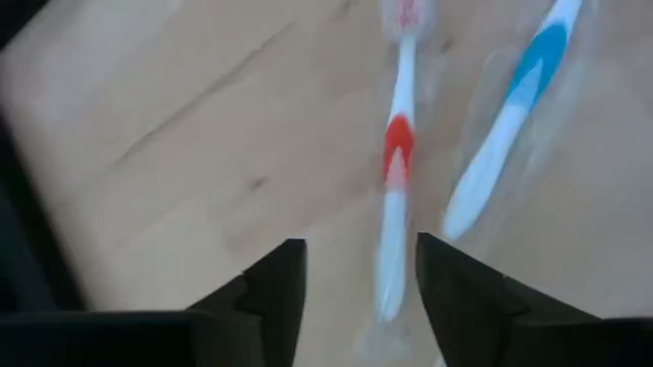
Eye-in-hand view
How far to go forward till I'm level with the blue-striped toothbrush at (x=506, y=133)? 3.7 centimeters
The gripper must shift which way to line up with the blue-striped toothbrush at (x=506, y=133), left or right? right
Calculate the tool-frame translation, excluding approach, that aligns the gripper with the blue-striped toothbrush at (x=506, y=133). 6.2 centimeters to the right, 3.0 centimeters up
